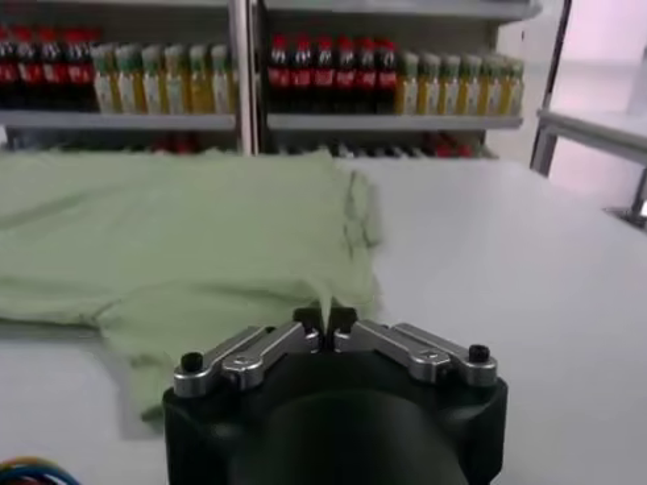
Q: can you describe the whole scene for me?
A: a light green cloth, which looks like a shirt, is spread over a white table with its near edge between the tips of a black and silver gripper. behind the table are shelves lined with dark bottles with red caps and labels, and yellow bottles with pale caps. some colourful cables poke in at the bottom left corner.
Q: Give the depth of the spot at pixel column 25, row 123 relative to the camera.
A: 138.5 centimetres
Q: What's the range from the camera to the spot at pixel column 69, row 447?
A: 21.1 centimetres
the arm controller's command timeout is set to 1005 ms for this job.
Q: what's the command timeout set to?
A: the command timeout is set to 1005 ms.
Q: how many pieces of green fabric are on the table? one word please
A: one
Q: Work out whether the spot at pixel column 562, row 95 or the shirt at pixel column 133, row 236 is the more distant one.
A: the spot at pixel column 562, row 95
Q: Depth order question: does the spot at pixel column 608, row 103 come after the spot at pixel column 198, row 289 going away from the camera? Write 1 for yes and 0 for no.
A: 1
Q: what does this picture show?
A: a black gripper is pinching a piece of light green fabric on a white table, with shelves of bottled drinks behind it.
